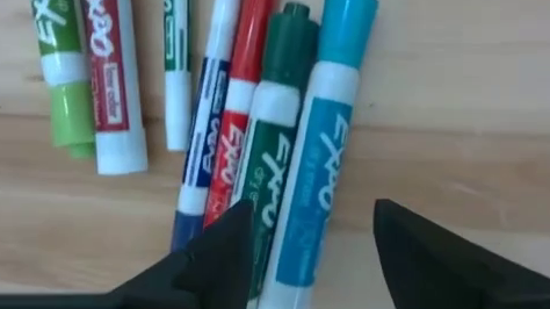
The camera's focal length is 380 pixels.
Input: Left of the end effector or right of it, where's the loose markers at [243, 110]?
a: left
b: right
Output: a
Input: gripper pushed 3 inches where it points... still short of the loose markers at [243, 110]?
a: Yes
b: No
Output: b
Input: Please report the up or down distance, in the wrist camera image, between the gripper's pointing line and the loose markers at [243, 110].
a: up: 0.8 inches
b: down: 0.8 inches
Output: a
